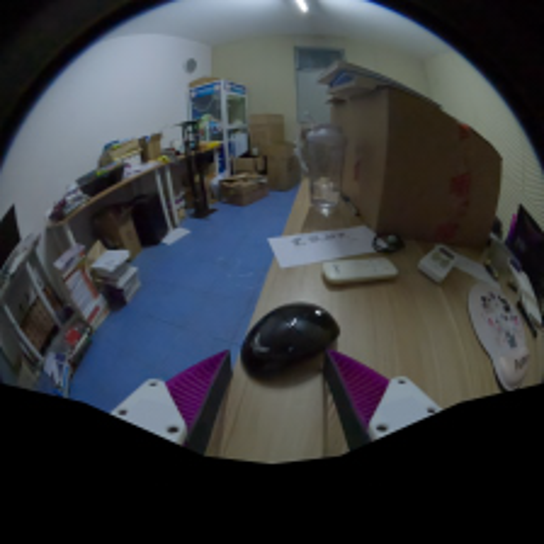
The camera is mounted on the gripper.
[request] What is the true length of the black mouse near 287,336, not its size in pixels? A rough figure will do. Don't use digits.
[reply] Ten centimetres.
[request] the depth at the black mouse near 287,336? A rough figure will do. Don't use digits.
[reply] Nineteen centimetres.
